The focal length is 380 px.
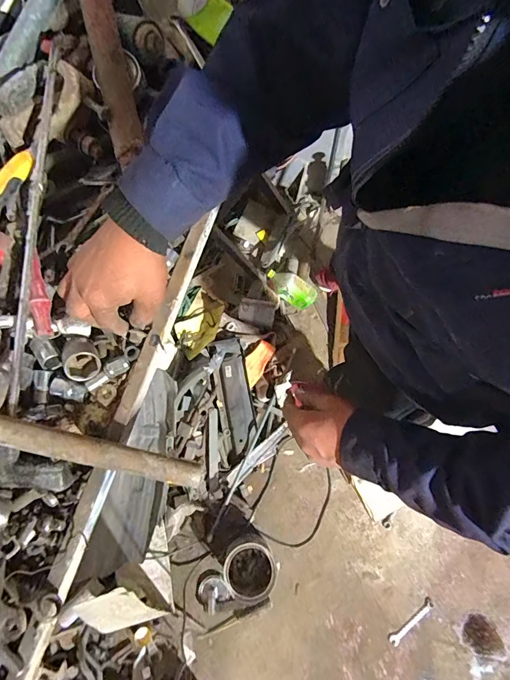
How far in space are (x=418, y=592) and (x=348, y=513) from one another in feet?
1.051

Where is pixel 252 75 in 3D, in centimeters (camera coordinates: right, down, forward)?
(-0.2, -22.3, 32.0)

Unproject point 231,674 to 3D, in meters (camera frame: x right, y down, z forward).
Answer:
(-0.074, 1.036, 1.172)

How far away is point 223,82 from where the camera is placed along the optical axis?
1.064 feet

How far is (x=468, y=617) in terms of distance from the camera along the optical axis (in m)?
1.232

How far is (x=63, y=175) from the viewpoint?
519 millimetres

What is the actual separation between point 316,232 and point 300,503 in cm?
104.4

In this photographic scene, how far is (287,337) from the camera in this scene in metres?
1.487

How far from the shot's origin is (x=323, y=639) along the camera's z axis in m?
1.202

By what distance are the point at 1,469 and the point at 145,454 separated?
0.473 ft

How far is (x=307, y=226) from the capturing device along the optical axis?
1544mm

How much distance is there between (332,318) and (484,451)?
1138mm

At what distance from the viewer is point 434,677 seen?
119.0 cm

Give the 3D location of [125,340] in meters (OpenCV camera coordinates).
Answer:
(-0.162, 0.000, 0.475)

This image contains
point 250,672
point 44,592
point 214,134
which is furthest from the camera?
point 250,672

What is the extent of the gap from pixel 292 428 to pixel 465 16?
44.4 centimetres

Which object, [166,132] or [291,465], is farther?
[291,465]

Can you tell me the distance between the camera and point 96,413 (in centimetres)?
46.0

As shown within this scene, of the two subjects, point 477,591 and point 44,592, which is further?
point 477,591

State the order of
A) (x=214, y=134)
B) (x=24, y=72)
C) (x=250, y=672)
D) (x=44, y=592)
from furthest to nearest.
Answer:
(x=250, y=672) → (x=24, y=72) → (x=44, y=592) → (x=214, y=134)

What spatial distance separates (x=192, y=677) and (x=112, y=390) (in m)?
1.196

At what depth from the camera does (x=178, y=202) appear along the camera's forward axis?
35.6 centimetres

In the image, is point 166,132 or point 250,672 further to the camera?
point 250,672
